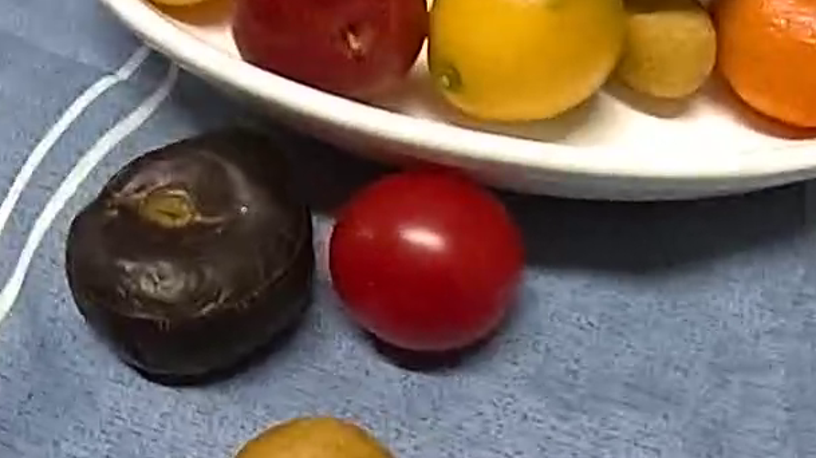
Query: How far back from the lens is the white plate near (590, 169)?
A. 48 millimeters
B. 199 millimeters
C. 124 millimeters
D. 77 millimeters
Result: C. 124 millimeters
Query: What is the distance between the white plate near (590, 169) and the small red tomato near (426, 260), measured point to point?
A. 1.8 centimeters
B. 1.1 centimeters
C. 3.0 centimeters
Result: C. 3.0 centimeters
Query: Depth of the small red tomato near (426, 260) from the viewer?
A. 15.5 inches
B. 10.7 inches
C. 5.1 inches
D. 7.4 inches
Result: C. 5.1 inches
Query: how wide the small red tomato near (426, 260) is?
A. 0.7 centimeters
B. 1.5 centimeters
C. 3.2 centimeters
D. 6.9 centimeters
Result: C. 3.2 centimeters
